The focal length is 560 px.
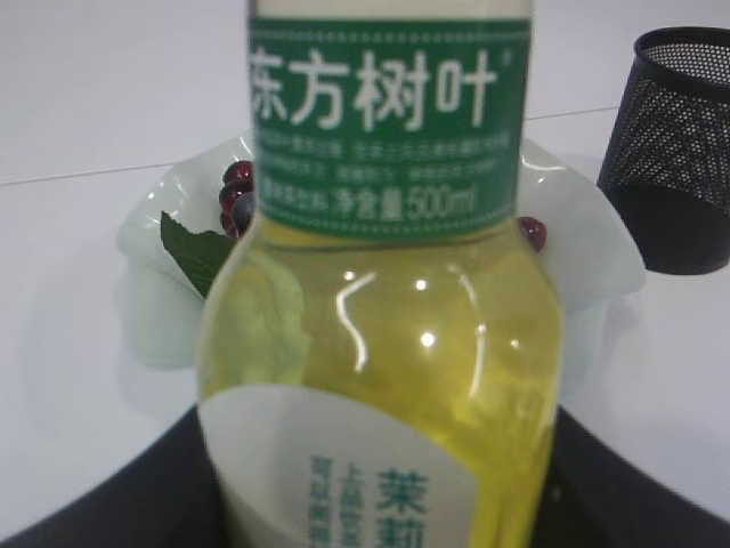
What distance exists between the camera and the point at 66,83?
520mm

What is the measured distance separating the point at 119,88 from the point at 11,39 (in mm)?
218

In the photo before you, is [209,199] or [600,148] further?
[600,148]

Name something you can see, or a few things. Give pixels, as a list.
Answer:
- bottle (382,378)

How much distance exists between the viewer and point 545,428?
0.300ft

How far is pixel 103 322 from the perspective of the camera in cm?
27.8

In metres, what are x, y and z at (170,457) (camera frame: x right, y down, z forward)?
(-0.029, 0.030, 0.082)

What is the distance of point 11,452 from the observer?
0.729ft

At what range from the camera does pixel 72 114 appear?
0.469 m

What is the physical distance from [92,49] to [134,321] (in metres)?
0.432

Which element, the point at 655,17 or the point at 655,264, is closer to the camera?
the point at 655,264

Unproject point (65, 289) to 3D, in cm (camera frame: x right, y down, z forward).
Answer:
(-15.8, 1.9, 29.8)

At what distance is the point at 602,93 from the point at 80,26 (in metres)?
0.570

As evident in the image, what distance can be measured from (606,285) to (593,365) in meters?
0.043

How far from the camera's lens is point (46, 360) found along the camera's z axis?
26.0 centimetres

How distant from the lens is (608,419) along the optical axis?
230mm

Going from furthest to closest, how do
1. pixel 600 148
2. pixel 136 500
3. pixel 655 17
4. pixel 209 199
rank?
pixel 655 17
pixel 600 148
pixel 209 199
pixel 136 500

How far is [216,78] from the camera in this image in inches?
20.75
